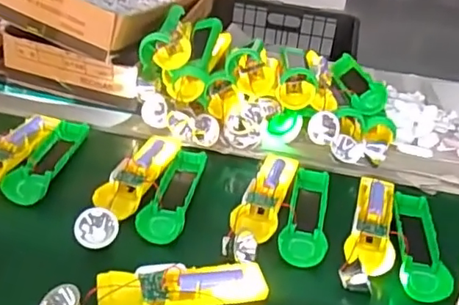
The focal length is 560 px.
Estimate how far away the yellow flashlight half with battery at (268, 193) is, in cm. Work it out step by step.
Opposite edges: (287, 157), (257, 243)
Physical span ≈ 11.1 cm
Span in pixels = √((287 - 257)² + (243 - 157)²) = 91 px
Depth = focal length · physical span / span in pixels = 560 · 11.1 / 91 = 68.3 cm
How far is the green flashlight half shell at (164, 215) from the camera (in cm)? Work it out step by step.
Opposite edges: (205, 152), (146, 241)
Physical span ≈ 13.2 cm
Span in pixels = √((205 - 146)² + (241 - 152)²) = 107 px
Depth = focal length · physical span / span in pixels = 560 · 13.2 / 107 = 69.1 cm
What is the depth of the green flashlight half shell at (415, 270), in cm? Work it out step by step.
Opposite edges: (397, 191), (434, 303)
Physical span ≈ 13.6 cm
Span in pixels = √((434 - 397)² + (303 - 191)²) = 118 px
Depth = focal length · physical span / span in pixels = 560 · 13.6 / 118 = 64.5 cm
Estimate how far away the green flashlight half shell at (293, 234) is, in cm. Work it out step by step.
Opposite edges: (304, 168), (302, 268)
Physical span ≈ 12.0 cm
Span in pixels = √((304 - 302)² + (268 - 168)²) = 100 px
Depth = focal length · physical span / span in pixels = 560 · 12.0 / 100 = 67.2 cm
